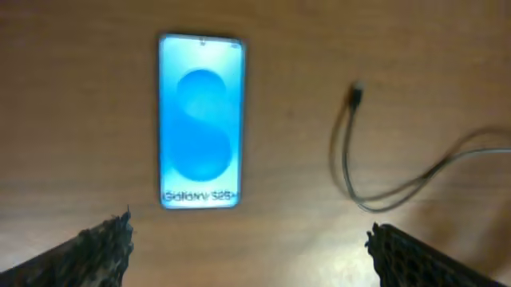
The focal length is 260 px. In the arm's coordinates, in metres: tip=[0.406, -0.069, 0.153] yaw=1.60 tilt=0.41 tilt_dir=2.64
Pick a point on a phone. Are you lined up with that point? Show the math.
Phone: pixel (201, 60)
Spot straight below the gripper: (219, 161)
Offset right in the picture ≈ -0.015 m
Offset up in the picture ≈ 0.094 m
Picture right, in the arm's axes = (cos(yaw), sin(yaw)) = (cos(1.60), sin(1.60)) = (-0.029, 1.000)
Picture up, in the arm's axes = (-sin(yaw), cos(yaw)) = (-1.000, -0.029)
Move = offset right × picture right + offset up × picture up = -0.015 × (-0.029, 1.000) + 0.094 × (-1.000, -0.029) = (-0.094, -0.018) m
Goal = tip + move = (0.406, -0.069) + (-0.094, -0.018) = (0.312, -0.087) m
Distance to move = √((-0.094)² + (-0.018)²) = 0.096 m
Lined up (within 0.02 m)? 0.096 ≥ 0.02, so no
